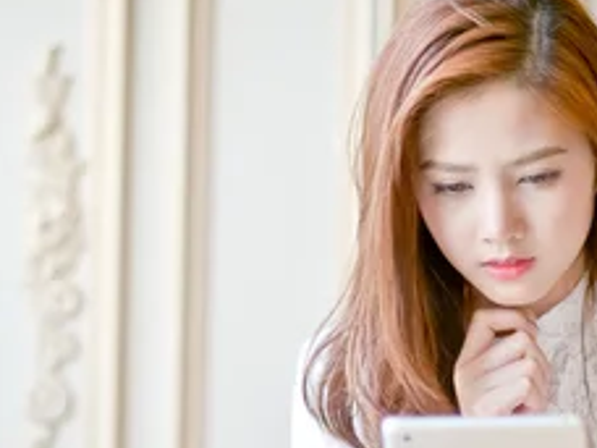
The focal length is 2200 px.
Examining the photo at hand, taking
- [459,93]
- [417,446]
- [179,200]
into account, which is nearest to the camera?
[417,446]

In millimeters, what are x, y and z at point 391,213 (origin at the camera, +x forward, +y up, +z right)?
(2188, 10, 93)

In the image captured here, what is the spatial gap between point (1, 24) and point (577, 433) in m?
2.38

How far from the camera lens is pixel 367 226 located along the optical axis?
7.31 ft

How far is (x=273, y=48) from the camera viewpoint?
12.5 feet

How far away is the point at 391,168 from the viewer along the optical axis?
217cm

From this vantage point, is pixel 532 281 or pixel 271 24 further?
pixel 271 24

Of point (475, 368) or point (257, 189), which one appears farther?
point (257, 189)

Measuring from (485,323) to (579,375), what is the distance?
0.41ft

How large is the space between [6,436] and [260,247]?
0.55 m

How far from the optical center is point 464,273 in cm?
223

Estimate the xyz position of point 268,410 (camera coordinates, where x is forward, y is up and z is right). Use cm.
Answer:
(379, -32, -5)

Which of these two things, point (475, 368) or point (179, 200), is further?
point (179, 200)

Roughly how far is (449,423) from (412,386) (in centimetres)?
53

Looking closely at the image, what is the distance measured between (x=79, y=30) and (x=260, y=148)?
38 centimetres

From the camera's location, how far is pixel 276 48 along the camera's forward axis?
12.5 ft

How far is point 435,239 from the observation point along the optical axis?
7.36ft

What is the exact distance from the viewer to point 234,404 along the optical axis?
12.4 feet

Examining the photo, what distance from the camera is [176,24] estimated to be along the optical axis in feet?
12.5

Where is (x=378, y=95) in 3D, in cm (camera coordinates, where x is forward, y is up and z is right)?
(223, 13, 8)

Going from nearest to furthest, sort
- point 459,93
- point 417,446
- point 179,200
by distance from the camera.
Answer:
point 417,446 → point 459,93 → point 179,200

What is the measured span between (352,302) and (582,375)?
253mm

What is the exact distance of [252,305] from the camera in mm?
3792
